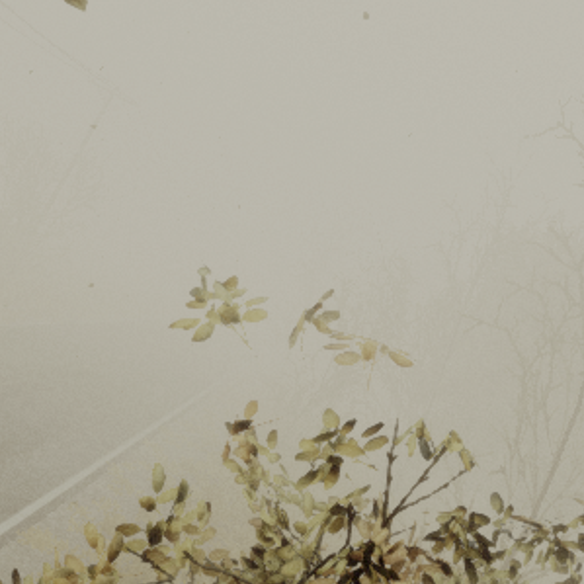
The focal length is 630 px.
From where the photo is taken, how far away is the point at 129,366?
28.3 meters

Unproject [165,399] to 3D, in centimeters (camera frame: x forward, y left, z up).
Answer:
(2580, 466, -422)

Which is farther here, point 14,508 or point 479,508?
point 479,508

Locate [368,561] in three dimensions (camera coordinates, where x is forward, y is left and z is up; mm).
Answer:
(2265, -293, -986)

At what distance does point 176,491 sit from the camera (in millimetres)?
2705

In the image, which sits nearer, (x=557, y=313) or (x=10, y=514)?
(x=10, y=514)

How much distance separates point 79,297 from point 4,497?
29.3 meters

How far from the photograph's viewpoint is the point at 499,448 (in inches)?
1095

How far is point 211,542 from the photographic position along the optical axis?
15.3 metres

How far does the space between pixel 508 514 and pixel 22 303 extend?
32027 mm

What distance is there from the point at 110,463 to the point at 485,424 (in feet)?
56.9

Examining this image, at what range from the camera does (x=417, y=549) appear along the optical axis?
9.45 feet

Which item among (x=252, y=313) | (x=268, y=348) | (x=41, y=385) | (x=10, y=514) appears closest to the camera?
(x=252, y=313)

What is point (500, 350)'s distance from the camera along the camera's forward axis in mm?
29837

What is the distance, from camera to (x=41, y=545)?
39.6 ft

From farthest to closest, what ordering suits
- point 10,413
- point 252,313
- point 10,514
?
point 10,413 > point 10,514 > point 252,313

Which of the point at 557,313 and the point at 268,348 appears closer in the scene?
the point at 557,313

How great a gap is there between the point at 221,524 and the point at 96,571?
15040 mm
